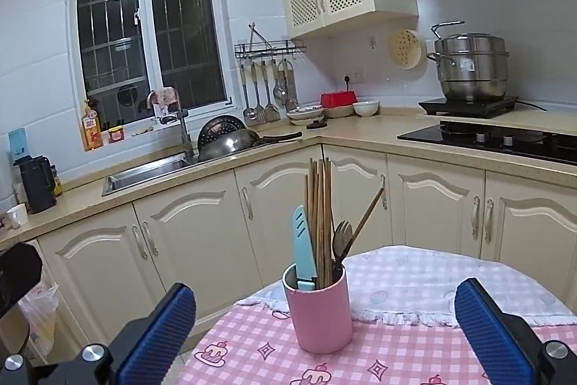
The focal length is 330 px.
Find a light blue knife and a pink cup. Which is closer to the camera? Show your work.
Light blue knife: at (304, 260), depth ≈ 42.8 cm
Pink cup: at (321, 319), depth ≈ 38.2 cm
Comparison: 38.2 < 42.8
Closer to the camera: pink cup
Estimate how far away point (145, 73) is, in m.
1.53
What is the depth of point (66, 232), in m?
0.90
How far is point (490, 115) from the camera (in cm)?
97.1
